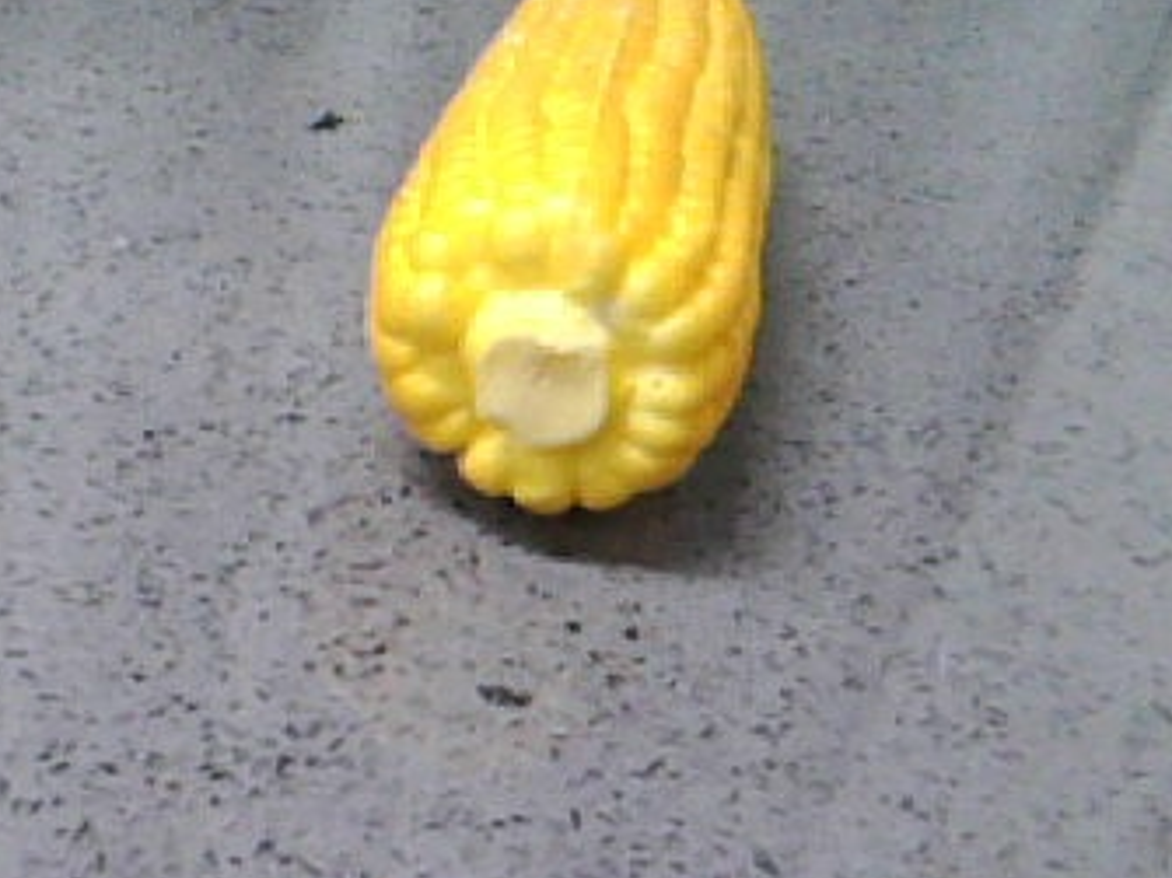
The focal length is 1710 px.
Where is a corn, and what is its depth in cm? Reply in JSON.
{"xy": [592, 211], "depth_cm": 21.0}
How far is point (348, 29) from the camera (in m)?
0.364
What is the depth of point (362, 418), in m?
0.247
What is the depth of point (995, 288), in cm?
31.8
